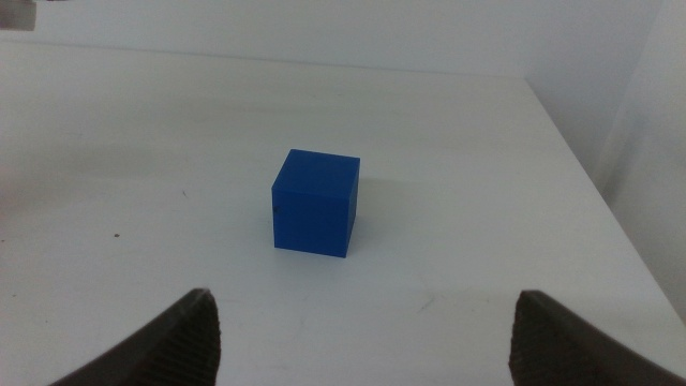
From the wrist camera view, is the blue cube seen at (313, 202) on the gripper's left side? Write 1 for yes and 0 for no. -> 1
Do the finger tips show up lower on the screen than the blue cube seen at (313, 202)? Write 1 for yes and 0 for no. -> 1
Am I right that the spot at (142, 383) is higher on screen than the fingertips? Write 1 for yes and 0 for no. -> 0
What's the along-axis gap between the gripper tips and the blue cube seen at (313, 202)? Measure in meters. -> 0.179m
